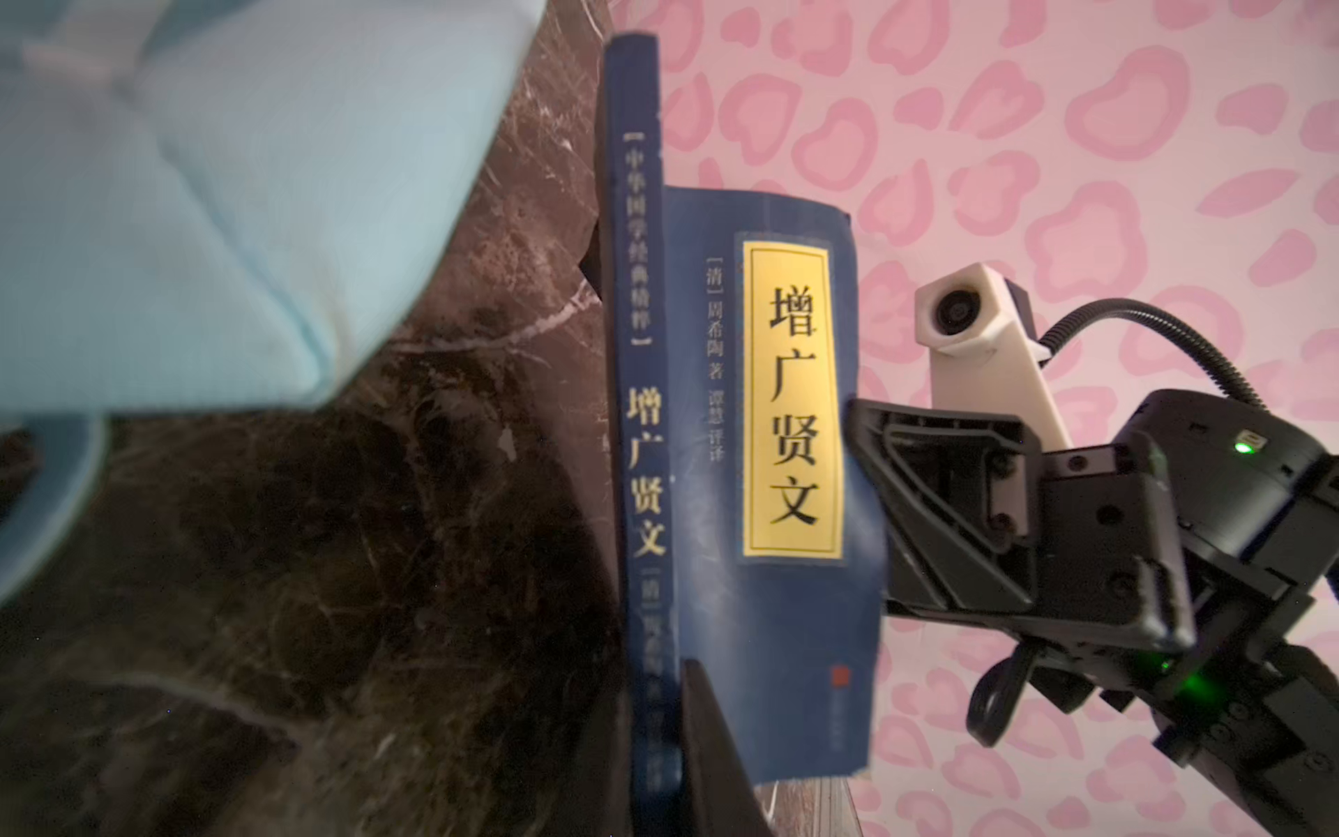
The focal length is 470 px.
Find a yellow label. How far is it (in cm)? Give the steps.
Location: (792, 428)
Opposite edges: (792, 244), (793, 556)
Size in pixels = √((793 - 792)² + (556 - 244)²) = 312 px
True size ≈ 9.3 cm
Depth = focal length × true size / size in pixels = 470 × 9.3 / 312 = 14.0 cm
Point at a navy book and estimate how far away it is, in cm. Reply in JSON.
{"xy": [750, 518], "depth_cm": 13.9}
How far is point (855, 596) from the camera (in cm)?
14.0
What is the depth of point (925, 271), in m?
0.422
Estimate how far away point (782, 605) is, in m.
0.137
